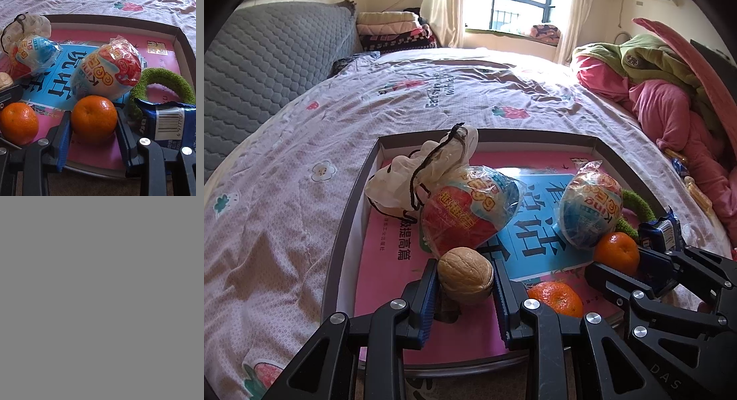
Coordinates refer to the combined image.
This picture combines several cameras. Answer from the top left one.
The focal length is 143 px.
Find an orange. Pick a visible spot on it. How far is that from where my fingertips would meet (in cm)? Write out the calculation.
Where the fingertips would meet: at (95, 117), depth ≈ 12.9 cm
Orange: at (94, 118), depth ≈ 9.8 cm
Ahead = object depth - fingertip depth = 9.8 - 12.9 = -3.1 cm
Right of the fingertips ≈ -0.1 cm
Down from the fingertips ≈ -0.8 cm
Straight-line distance = √(ahead² + right² + down²) = √((-3.1)² + (-0.1)² + (-0.8)²) = 3.2 cm
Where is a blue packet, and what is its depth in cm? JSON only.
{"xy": [177, 124], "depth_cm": 8.4}
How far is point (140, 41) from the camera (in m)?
0.221
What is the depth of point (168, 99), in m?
0.144
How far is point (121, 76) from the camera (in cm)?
11.8
